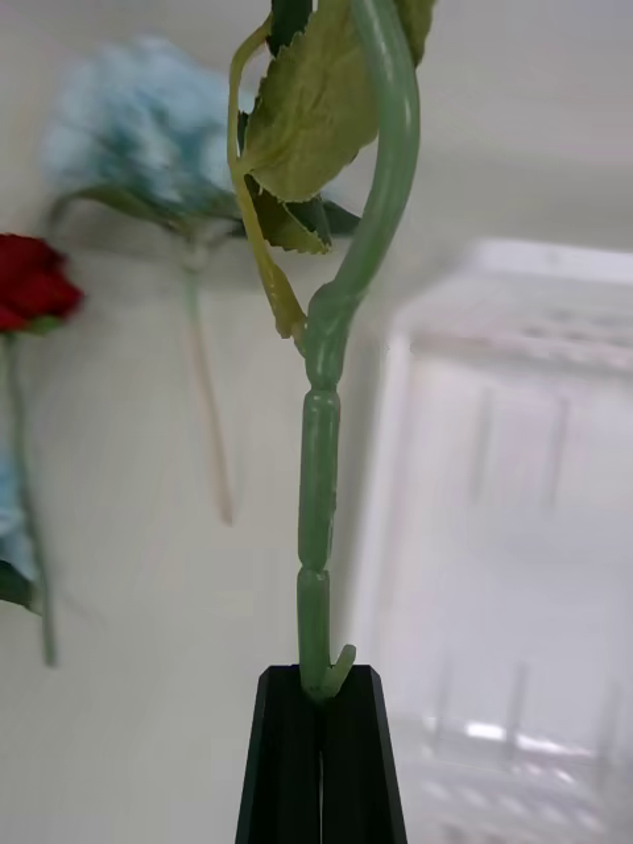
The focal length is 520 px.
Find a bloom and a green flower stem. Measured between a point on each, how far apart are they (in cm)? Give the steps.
Bloom: pixel (32, 280), depth: about 32.5 cm
Green flower stem: pixel (49, 628), depth: about 38.5 cm
Difference in the image plane: about 24.5 cm
Depth difference = 38.5 - 32.5 = 6.0 cm
Total distance = sqrt(difference in the image plane^2 + depth difference^2) = sqrt(24.5^2 + 6.0^2) = 25.2 cm
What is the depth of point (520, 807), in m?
0.341
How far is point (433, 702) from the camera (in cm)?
34.9
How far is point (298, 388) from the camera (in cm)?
36.1
